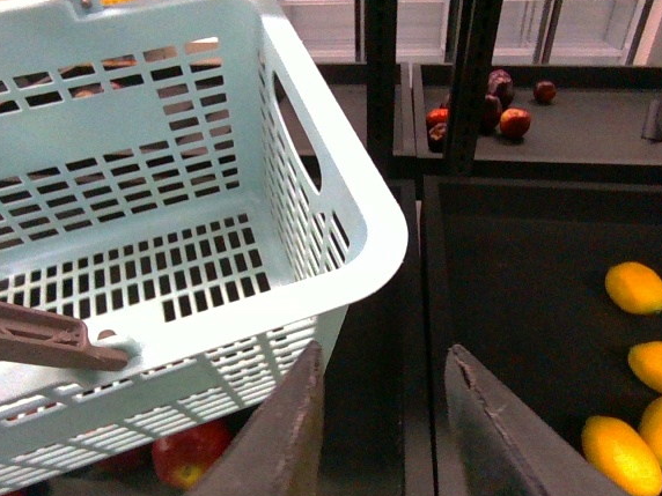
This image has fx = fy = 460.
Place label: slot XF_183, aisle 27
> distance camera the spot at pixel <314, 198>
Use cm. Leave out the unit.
28.7
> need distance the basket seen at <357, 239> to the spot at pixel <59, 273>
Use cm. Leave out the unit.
33.6
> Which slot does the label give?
The label gives slot XF_183.
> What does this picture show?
A pale slotted plastic basket is tilted above dark trays that hold yellow and red fruit, with two dark gripper fingers at the bottom edge.
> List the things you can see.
Plastic basket, yellow fruit, red fruit, dark trays, black posts, gripper fingers
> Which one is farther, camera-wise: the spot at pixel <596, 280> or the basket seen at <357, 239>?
spot at pixel <596, 280>
